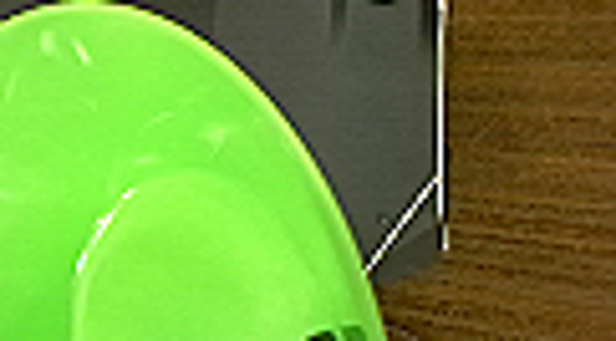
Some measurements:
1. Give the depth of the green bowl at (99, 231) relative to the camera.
0.179 meters
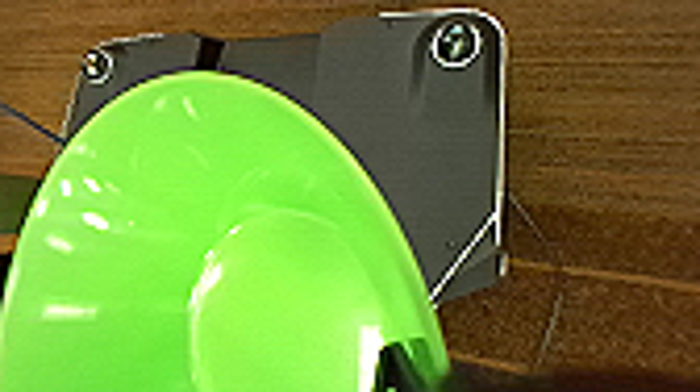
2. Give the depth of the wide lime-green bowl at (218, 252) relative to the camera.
0.183 meters
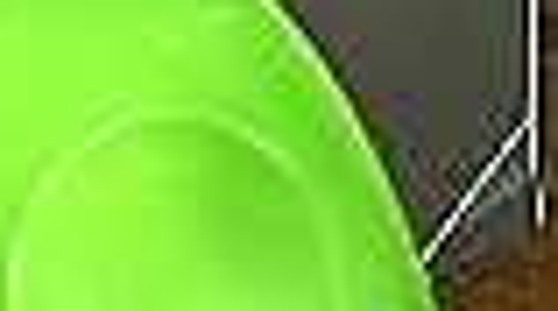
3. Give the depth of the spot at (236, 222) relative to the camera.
0.162 meters
